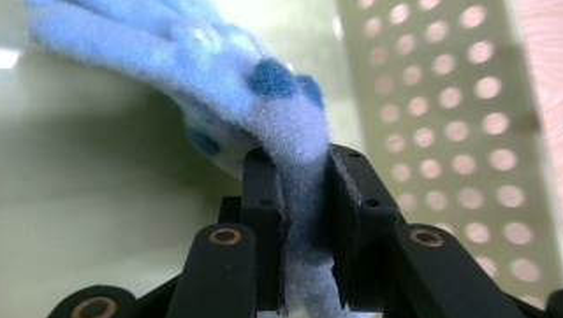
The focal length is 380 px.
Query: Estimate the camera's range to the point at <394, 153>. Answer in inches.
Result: 7.7 inches.
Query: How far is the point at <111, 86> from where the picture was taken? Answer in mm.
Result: 137 millimetres.
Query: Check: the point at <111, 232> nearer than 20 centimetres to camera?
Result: Yes.
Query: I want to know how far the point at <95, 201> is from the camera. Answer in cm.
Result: 12.9 centimetres.
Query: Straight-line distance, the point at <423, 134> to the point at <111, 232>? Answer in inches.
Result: 5.6 inches.
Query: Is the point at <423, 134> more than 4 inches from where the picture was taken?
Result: Yes.
